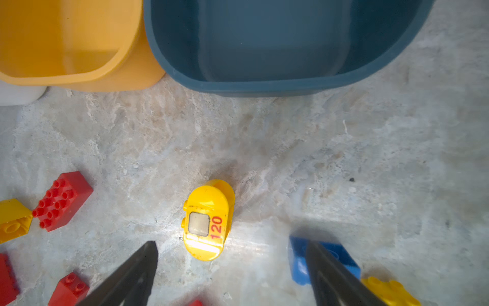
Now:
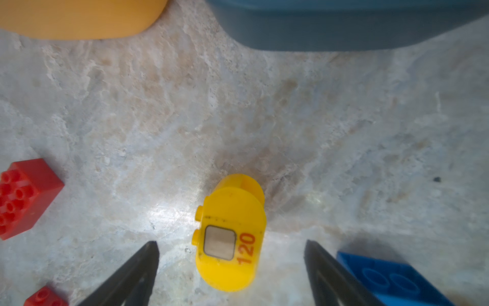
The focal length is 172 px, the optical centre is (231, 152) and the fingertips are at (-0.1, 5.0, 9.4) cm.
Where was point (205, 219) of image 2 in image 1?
[189, 207]
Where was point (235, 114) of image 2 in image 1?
[213, 137]
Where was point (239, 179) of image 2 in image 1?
[215, 181]
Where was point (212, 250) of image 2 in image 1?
[194, 230]
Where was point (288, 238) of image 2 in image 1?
[253, 226]
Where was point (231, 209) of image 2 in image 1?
[206, 200]
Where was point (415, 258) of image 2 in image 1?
[345, 239]
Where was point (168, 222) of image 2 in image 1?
[167, 217]
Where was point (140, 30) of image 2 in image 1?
[151, 84]
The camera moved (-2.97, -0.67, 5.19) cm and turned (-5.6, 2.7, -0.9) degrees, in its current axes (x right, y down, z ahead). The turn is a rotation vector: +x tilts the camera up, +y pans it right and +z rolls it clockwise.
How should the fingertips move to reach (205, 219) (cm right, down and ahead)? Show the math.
In image 1: (189, 207)
Lens distortion: small
Corrected for the turn = (189, 207) rotated by (5.6, -2.7, 0.9) degrees = (181, 189)
Disparity in y = 189 - 219 = -30 px
Pixels from centre = 189 - 152 = 37 px
Depth = (focal length × move down - pixels from centre × move ahead) / disparity = (172 × (-0.67) - 37 × 5.19) / (-30) = (-115.24 - 192.03) / (-30) = -307.27 / (-30) = 10.2 cm
Right of the camera ≈ -1.6 cm
Down from the camera ≈ 3.7 cm
From the fingertips = (right, down, depth) - fingertips = (-1.6, 3.7, 10.2) - (-0.1, 5.0, 9.4) = (-1.5, -1.3, 0.8) cm
Between the fingers? maybe
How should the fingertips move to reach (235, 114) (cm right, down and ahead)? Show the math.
In image 1: (213, 137)
Lens distortion: small
Corrected for the turn = (213, 137) rotated by (5.6, -2.7, 0.9) degrees = (205, 119)
Disparity in x = 205 - 235 = -30 px
Pixels from centre = 205 - 231 = -26 px
Depth = (focal length × move right - pixels from centre × move ahead) / disparity = (172 × (-2.97) - (-26) × 5.19) / (-30) = (-510.84 - (-134.94)) / (-30) = -375.9 / (-30) = 12.5 cm
Right of the camera ≈ 0.3 cm
Down from the camera ≈ -2.6 cm
From the fingertips = (right, down, depth) - fingertips = (0.3, -2.6, 12.5) - (-0.1, 5.0, 9.4) = (0.4, -7.6, 3.1) cm
Between the fingers? no
